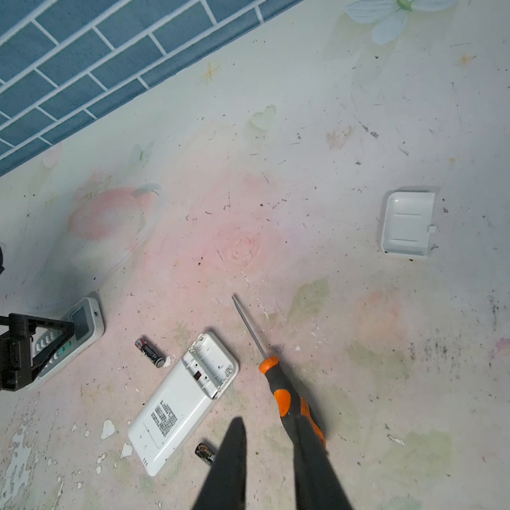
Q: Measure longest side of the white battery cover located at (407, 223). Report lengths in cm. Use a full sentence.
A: The true length of the white battery cover located at (407, 223), not its pixel size, is 5.6 centimeters.
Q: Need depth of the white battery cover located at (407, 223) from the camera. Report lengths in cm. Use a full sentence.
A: From the lens, the white battery cover located at (407, 223) is about 25.4 centimeters away.
